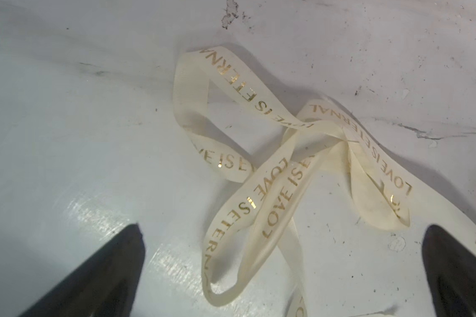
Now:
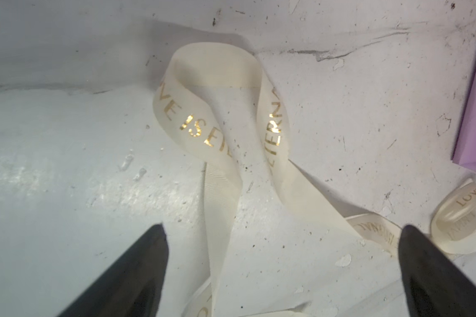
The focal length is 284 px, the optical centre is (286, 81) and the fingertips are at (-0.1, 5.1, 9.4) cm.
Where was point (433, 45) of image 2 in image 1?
out of view
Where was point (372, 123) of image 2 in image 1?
[458, 205]
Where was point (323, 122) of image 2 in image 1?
[417, 187]
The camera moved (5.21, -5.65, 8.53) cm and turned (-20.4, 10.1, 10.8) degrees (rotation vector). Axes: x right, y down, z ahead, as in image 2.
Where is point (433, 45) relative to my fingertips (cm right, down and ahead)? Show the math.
Same point in image 1: out of view, so can't triangulate
Depth ~ 25.9 cm
Right of the camera ~ 13.5 cm
Down from the camera ~ -3.1 cm
From the fingertips = (right, down, depth) - fingertips = (13.5, -3.1, 25.9) - (-0.1, 5.1, 9.4) = (13.6, -8.2, 16.5) cm
Would closing now pinch that exact spot? no
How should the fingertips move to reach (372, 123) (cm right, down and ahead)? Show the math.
Same point in image 1: (458, 205)
Lens distortion: small, but non-square pixels can throw off triangulation
Depth ~ 23.8 cm
Right of the camera ~ 7.2 cm
Down from the camera ~ 3.3 cm
From the fingertips = (right, down, depth) - fingertips = (7.2, 3.3, 23.8) - (-0.1, 5.1, 9.4) = (7.3, -1.8, 14.4) cm
Would closing now pinch that exact spot? no
